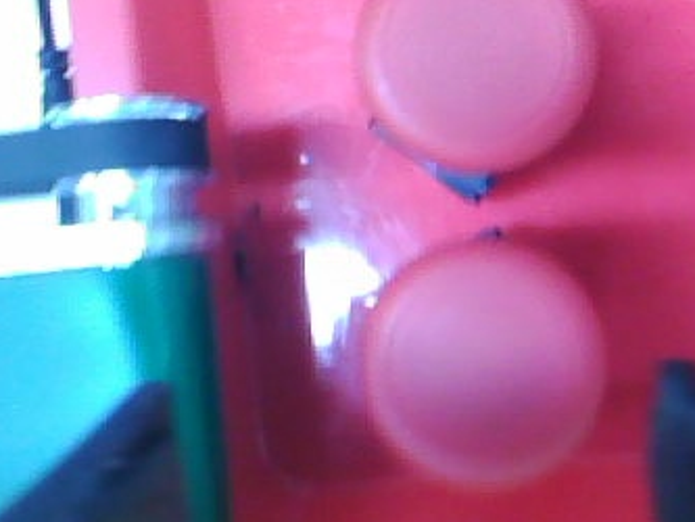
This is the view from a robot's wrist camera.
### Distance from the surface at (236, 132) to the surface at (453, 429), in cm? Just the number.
10.5

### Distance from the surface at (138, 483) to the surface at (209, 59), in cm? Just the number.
14.6

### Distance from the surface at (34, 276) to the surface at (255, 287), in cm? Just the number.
7.4

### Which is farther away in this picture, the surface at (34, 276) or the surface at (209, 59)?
surface at (209, 59)

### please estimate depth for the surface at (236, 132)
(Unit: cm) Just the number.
23.8

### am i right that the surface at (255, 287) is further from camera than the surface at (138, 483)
yep

